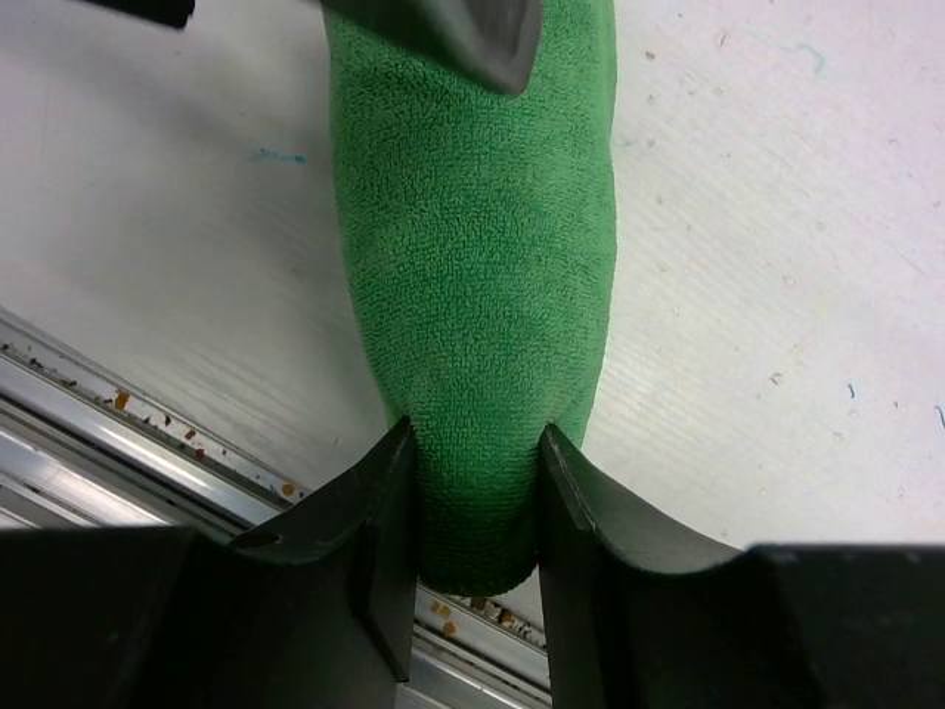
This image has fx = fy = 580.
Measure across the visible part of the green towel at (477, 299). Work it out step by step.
Actual size ≈ 6.4 cm
Edge pixels: (354, 305), (611, 293)
Apparent size = √((611 - 354)² + (305 - 293)²) = 257 px
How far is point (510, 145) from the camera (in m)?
0.12
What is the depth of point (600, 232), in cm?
14.1
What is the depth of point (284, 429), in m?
0.18
